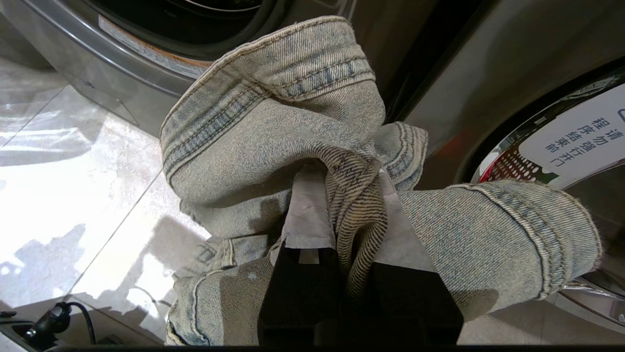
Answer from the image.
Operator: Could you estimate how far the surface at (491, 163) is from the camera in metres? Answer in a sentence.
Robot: The distance from the camera to the surface at (491, 163) is 0.290 meters.
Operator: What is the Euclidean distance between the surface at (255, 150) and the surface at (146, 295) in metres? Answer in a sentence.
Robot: As the crow flies, the surface at (255, 150) to the surface at (146, 295) is 0.704 meters.
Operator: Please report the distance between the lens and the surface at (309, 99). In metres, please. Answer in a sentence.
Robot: The photo places the surface at (309, 99) at a depth of 0.124 meters.
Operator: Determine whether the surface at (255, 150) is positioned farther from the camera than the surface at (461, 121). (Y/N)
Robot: N.
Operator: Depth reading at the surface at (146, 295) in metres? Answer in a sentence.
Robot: From the look of it, the surface at (146, 295) is 0.680 meters from the camera.
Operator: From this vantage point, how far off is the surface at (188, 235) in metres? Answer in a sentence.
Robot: The distance between the camera and the surface at (188, 235) comes out to 0.738 meters.
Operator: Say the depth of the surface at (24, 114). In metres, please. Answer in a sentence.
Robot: From the lens, the surface at (24, 114) is about 0.788 meters away.
